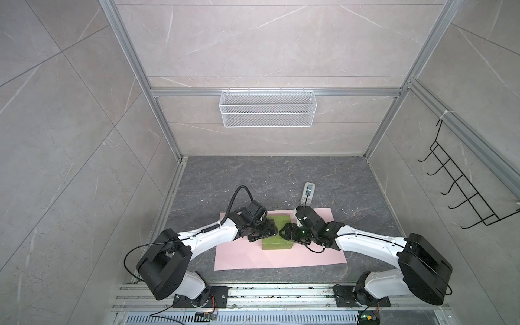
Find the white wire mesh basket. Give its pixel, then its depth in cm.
(240, 111), 95.5 cm
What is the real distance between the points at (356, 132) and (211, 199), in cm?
89.2
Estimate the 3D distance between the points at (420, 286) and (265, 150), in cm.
95.0
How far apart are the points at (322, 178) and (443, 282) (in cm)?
74.7
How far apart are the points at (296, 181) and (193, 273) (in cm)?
68.5
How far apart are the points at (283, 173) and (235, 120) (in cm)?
39.9
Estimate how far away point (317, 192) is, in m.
1.067
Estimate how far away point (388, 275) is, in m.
0.563
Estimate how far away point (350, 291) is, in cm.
75.8
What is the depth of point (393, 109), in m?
0.995
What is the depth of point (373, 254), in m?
0.520
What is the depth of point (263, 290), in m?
0.773
